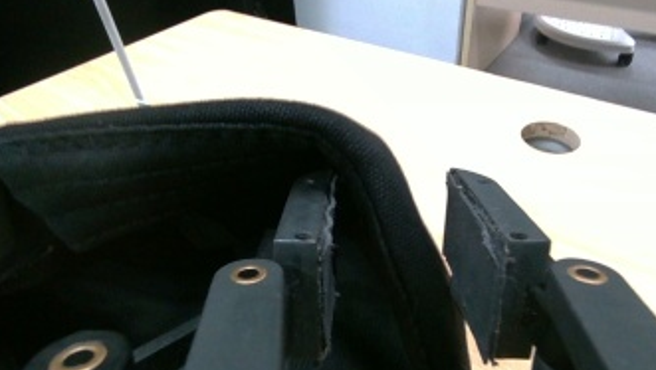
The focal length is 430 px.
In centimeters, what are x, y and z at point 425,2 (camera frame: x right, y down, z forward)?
(32.2, -60.3, 139.4)

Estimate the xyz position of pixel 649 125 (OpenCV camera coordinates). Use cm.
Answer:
(28.6, -5.3, 36.4)

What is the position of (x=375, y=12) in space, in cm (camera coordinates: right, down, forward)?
(17.3, -62.3, 153.6)

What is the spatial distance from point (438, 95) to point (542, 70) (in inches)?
53.43

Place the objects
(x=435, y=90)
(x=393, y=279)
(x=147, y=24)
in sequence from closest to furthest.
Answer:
(x=393, y=279)
(x=435, y=90)
(x=147, y=24)

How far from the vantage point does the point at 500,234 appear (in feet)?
0.244

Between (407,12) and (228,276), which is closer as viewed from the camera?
(228,276)

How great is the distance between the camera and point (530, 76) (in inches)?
60.46

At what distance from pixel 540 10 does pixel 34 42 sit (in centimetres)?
137.6

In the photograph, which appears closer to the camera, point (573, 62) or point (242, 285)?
point (242, 285)

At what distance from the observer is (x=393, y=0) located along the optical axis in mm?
1464

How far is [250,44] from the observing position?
0.574m

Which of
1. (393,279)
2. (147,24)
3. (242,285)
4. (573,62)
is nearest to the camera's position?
(242,285)

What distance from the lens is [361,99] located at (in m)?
0.440

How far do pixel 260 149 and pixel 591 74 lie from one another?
1.751 metres

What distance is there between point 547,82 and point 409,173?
4.611 ft

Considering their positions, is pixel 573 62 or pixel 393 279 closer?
pixel 393 279

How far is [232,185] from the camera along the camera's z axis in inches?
4.35

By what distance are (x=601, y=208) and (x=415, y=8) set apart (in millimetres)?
1292

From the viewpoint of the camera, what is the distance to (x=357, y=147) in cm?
9.0

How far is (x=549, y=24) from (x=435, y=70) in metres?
1.466

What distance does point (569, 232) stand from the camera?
11.18 inches

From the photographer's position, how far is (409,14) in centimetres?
145.6
